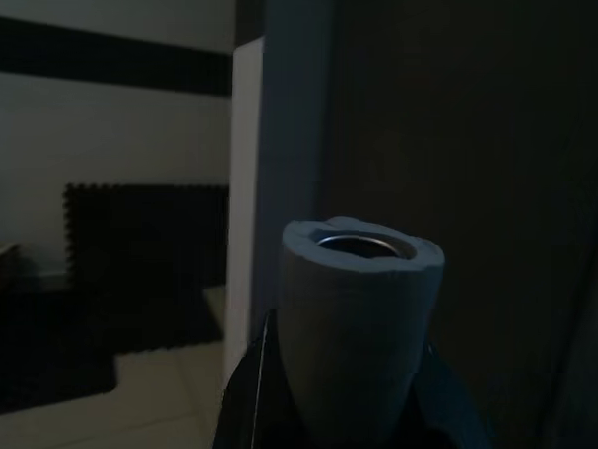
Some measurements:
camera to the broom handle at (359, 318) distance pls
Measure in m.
Roughly 0.06 m from the viewpoint.
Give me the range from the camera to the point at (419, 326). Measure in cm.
Approximately 6 cm.
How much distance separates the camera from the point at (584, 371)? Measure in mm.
Looks like 328 mm.
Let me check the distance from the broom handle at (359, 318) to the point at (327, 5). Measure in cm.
The distance is about 72 cm.
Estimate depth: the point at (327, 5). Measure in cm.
68 cm from the camera.
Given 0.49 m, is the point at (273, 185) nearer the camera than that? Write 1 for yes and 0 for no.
0
